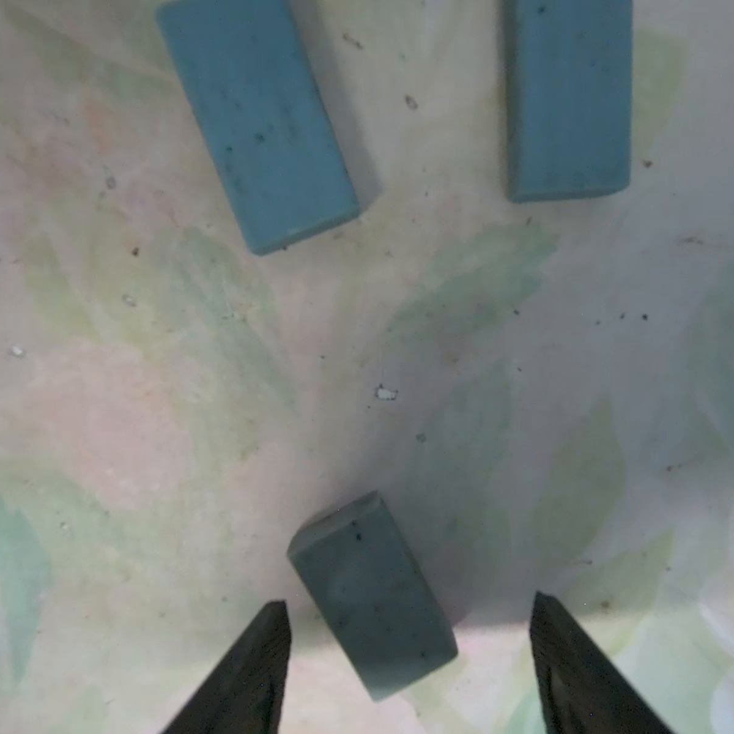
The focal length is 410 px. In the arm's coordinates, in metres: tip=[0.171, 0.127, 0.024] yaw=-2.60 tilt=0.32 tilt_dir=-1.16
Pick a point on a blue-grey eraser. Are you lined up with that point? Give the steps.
Blue-grey eraser: pixel (370, 595)
Spot straight below the gripper: (401, 604)
Offset right in the picture ≈ -0.007 m
Offset up in the picture ≈ 0.002 m
Picture right, in the arm's axes = (cos(yaw), sin(yaw)) = (cos(-2.60), sin(-2.60)) = (-0.857, -0.516)
Picture up, in the arm's axes = (-sin(yaw), cos(yaw)) = (0.516, -0.857)
Move = offset right × picture right + offset up × picture up = -0.007 × (-0.857, -0.516) + 0.002 × (0.516, -0.857) = (0.007, 0.002) m
Goal = tip + move = (0.171, 0.127) + (0.007, 0.002) = (0.178, 0.129) m
Distance to move = √(0.007² + 0.002²) = 0.007 m
Lined up (within 0.02 m)? 0.007 < 0.02, so yes
